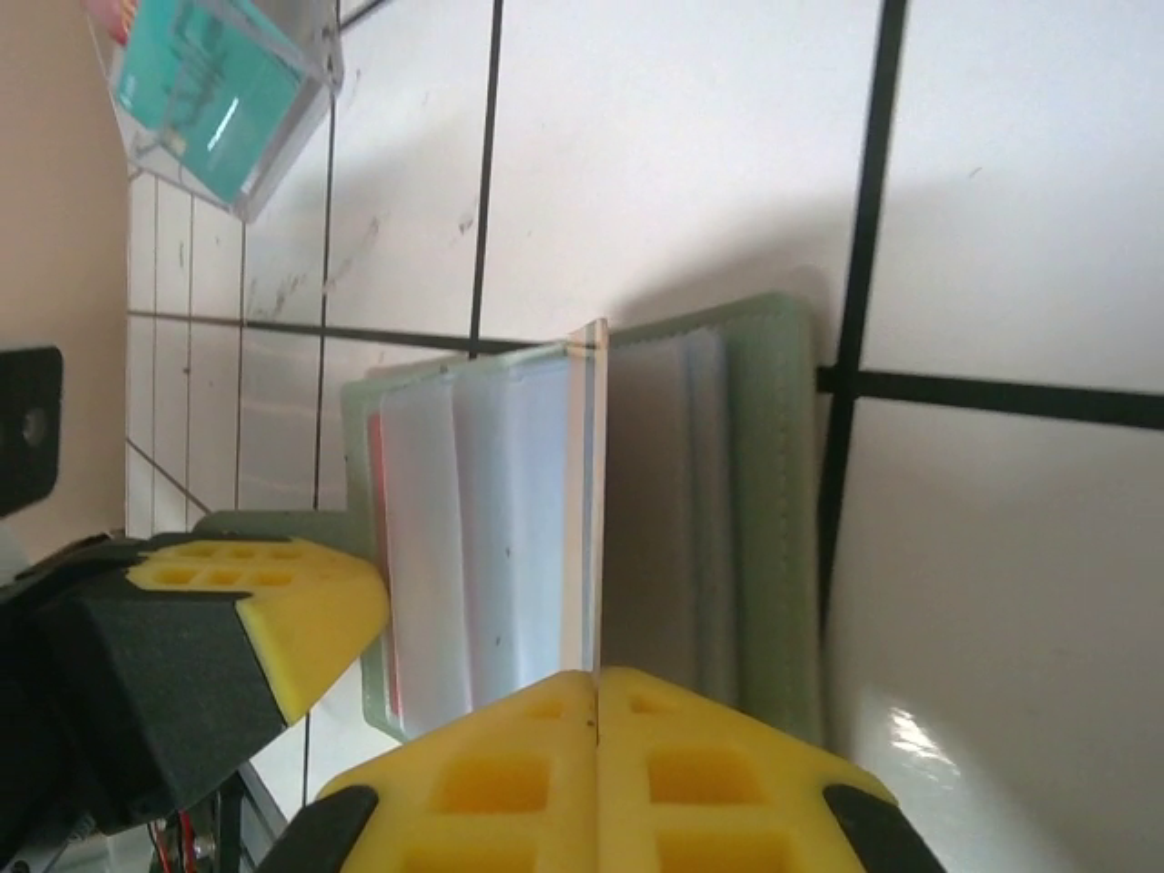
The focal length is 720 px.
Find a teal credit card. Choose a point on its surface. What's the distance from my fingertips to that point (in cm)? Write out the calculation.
Where the fingertips would meet: at (597, 709), depth ≈ 9.3 cm
Teal credit card: at (200, 82), depth ≈ 25.3 cm
Forward = object depth - fingertip depth = 25.3 - 9.3 = 16.0 cm
Right of the fingertips ≈ -13.7 cm
Down from the fingertips ≈ -16.3 cm
Distance = √(forward² + right² + down²) = √(16.0² + (-13.7)² + (-16.3)²) = 26.6 cm
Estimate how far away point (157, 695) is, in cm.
16.9
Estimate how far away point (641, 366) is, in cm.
12.7
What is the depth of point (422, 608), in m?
0.181
